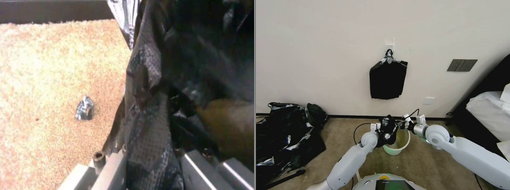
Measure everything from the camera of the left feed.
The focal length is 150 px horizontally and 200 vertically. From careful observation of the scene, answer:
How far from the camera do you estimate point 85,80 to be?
0.36 meters

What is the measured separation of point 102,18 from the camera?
0.41 meters

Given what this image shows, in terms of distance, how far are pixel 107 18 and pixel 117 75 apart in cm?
13.3

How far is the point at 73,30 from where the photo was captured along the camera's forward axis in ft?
1.31

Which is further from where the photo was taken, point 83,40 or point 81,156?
point 83,40

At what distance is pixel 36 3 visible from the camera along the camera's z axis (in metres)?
0.37

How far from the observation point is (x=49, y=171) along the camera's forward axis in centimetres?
29.5

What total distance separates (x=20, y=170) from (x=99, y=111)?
6.81 inches

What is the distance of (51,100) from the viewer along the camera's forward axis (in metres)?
0.34

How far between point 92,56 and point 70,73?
62 mm

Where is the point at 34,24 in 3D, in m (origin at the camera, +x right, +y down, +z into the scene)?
(-0.234, -0.134, 0.390)

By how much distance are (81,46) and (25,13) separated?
0.474ft

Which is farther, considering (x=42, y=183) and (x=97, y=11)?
(x=97, y=11)

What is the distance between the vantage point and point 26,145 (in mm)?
305

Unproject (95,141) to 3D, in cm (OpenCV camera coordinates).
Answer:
(-6.7, 7.6, 32.1)

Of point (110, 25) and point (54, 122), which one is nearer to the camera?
point (54, 122)

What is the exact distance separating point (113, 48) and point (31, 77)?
196mm

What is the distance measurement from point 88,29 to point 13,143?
260 millimetres

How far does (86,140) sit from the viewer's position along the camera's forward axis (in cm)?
32.0

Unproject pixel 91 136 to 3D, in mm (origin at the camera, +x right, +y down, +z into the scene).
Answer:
(-77, 69, 324)

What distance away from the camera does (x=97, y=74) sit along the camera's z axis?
36.9cm
